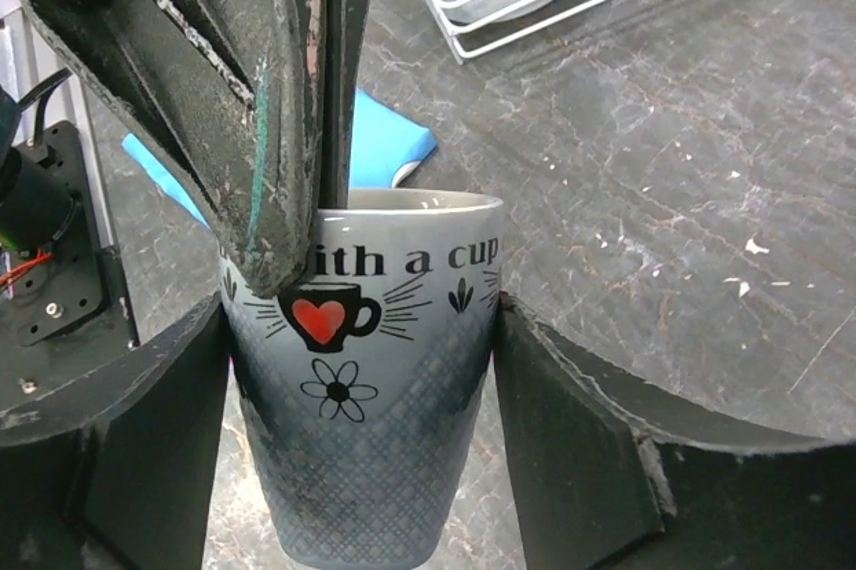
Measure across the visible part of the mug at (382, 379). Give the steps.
Physical span ≈ 5.5 cm
Edges: (237, 379), (483, 379)
Span in pixels = 483 − 237 = 246 px
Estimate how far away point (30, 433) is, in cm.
6.6
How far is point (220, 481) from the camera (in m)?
0.338
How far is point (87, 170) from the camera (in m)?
0.486
